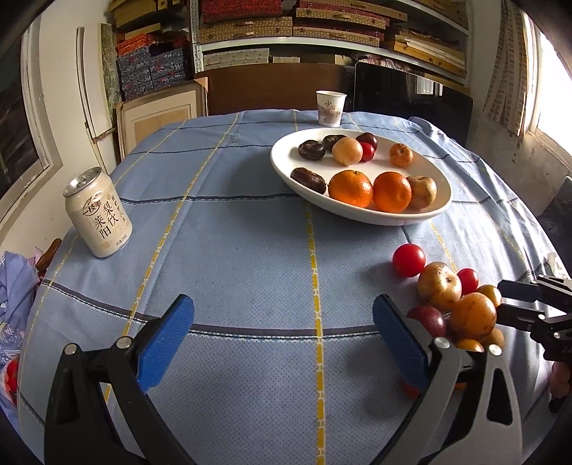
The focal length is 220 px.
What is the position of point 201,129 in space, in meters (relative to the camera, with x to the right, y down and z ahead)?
(-0.206, -0.268, 0.481)

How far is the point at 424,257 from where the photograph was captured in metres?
0.168

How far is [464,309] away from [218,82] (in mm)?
1419

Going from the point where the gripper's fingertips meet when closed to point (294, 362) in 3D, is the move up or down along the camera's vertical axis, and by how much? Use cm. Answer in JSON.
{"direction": "down", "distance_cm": 5.2}

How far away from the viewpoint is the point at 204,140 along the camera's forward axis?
0.422m

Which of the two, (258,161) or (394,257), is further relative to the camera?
(258,161)

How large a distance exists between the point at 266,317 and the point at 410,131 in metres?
0.641

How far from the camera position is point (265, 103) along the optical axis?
3.718ft

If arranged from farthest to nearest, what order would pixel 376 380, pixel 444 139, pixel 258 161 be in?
pixel 444 139, pixel 258 161, pixel 376 380

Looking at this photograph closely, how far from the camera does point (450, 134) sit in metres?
1.115

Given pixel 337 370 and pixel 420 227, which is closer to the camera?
pixel 337 370

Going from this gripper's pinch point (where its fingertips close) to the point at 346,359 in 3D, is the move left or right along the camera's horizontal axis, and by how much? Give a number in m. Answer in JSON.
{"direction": "right", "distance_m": 0.045}

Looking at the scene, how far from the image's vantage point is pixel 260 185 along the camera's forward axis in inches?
11.22

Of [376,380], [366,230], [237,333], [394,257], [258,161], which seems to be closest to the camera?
[376,380]

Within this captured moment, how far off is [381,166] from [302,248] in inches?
8.74

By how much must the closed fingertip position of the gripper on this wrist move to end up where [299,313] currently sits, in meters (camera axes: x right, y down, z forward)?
(0.013, 0.025, 0.031)

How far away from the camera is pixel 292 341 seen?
0.475 feet

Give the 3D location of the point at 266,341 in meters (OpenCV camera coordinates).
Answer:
(-0.012, 0.076, 0.145)

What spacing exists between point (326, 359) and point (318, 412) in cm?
4.0

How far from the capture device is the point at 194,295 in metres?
0.171

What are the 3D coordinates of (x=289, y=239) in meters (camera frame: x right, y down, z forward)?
(0.007, 0.004, 0.215)

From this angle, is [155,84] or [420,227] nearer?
[420,227]

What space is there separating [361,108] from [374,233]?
3.963 ft

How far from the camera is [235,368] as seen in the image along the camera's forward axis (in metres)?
0.128

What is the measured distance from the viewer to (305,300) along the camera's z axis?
0.555 ft

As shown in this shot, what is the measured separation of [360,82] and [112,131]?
63.29 inches

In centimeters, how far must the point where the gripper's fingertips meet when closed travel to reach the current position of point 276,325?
4.0
